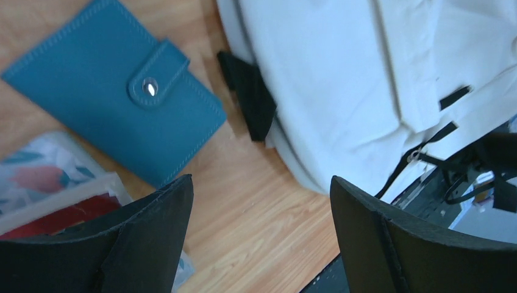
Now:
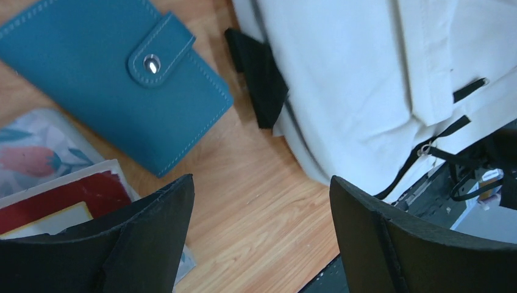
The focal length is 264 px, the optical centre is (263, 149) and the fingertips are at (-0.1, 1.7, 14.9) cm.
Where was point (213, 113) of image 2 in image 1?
[208, 128]
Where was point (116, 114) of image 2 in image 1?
[119, 133]
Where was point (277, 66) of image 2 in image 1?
[265, 85]
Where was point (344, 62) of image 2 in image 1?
[330, 76]
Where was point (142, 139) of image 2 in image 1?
[143, 155]
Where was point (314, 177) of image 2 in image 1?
[306, 185]
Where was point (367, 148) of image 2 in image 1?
[356, 156]
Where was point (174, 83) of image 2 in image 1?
[171, 103]
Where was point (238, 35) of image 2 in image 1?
[229, 57]
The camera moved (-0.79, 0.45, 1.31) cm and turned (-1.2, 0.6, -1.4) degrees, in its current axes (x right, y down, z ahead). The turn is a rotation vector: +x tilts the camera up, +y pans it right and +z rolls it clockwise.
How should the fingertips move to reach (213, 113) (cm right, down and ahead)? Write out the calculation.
Same point in image 1: (208, 128)
Lens distortion: small
Corrected for the turn = (208, 128) rotated by (1.2, -0.6, 1.4) degrees = (206, 121)
Shift in y = 121 − 113 = 8 px, too small to triangulate
Depth ≈ 17.6 cm
Right of the camera = (x − centre x) × depth / focal length = (213 − 263) × 17.6 / 264 = -3.3 cm
Down from the camera = (y − centre y) × depth / focal length = (113 − 149) × 17.6 / 264 = -2.4 cm
Offset = (right, down, depth) − fingertips = (-3.3, -2.4, 17.6) − (-0.1, 1.7, 14.9) = (-3.2, -4.1, 2.7) cm
Between the fingers? no
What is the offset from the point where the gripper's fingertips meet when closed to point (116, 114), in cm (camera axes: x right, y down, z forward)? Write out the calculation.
Same point in image 1: (119, 133)
Lens distortion: small
Corrected for the turn = (119, 133) rotated by (1.2, -0.6, 1.4) degrees = (116, 124)
Shift in y = 124 − 114 = 10 px
Pixels from centre = 124 − 149 = -25 px
Depth = (focal length × move down − pixels from centre × move ahead) / shift = (264 × 0.45 − (-25) × 1.31) / 10 = (118.8 − (-32.75)) / 10 = 151.55 / 10 = 15.2 cm
Right of the camera = (x − centre x) × depth / focal length = (116 − 263) × 15.2 / 264 = -8.5 cm
Down from the camera = (y − centre y) × depth / focal length = (114 − 149) × 15.2 / 264 = -2.0 cm
Offset = (right, down, depth) − fingertips = (-8.5, -2.0, 15.2) − (-0.1, 1.7, 14.9) = (-8.4, -3.7, 0.3) cm
Between the fingers? no
